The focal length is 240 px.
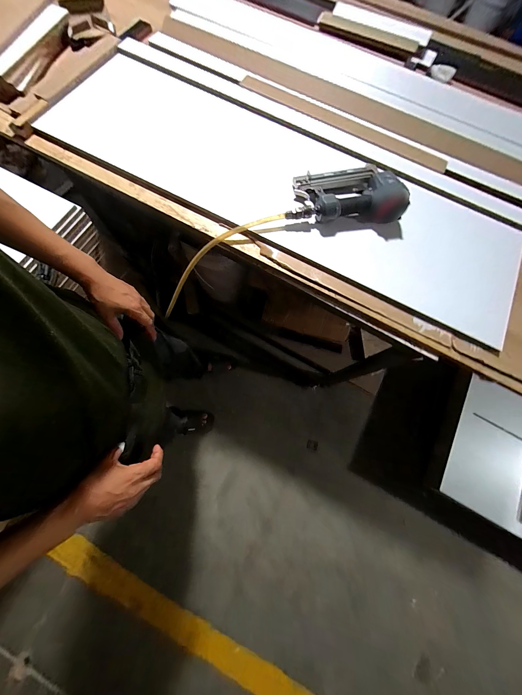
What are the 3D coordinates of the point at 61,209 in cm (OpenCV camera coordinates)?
(-53.0, -36.8, 62.8)

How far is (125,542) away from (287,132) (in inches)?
66.80

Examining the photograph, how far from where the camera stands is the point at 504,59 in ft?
2.881

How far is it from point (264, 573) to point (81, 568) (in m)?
0.797

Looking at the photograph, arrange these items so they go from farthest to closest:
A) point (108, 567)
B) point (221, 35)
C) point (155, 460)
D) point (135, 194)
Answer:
point (108, 567) → point (221, 35) → point (135, 194) → point (155, 460)

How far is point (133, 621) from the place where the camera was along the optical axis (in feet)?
3.660

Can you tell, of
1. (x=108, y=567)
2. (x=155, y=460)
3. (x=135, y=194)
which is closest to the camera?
(x=155, y=460)

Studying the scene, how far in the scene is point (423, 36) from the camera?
2.425 feet

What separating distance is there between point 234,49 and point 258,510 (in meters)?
1.716

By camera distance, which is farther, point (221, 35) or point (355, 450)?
point (355, 450)

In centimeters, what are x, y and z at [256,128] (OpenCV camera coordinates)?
(-1.3, -65.3, 70.4)

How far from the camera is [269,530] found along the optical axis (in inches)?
44.22

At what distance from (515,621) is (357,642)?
71.0 cm

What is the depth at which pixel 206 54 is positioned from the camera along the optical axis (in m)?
0.686

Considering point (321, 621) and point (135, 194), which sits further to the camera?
point (321, 621)

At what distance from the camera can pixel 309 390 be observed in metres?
1.246

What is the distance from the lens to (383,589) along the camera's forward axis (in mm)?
1115

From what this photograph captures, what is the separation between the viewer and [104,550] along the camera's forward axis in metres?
1.044

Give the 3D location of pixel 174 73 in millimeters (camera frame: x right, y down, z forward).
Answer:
(-241, -763, 657)

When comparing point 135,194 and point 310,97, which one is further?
point 310,97

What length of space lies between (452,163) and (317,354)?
0.778m

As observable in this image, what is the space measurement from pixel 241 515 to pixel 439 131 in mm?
1596

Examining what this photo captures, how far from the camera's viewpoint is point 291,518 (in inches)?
44.35
